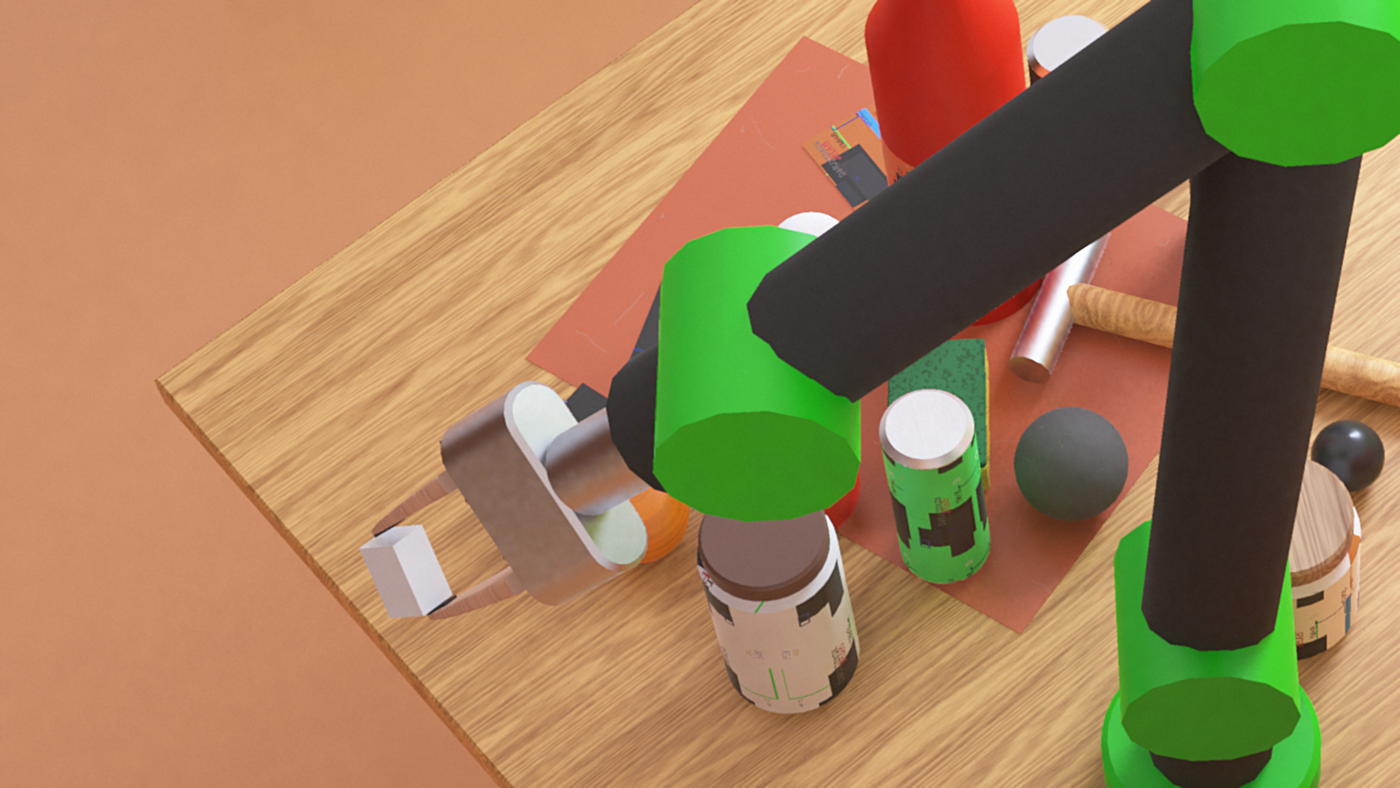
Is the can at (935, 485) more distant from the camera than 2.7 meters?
No.
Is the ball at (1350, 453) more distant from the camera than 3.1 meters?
No.
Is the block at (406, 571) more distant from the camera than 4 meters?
No.
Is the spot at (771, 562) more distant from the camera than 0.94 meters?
Yes.
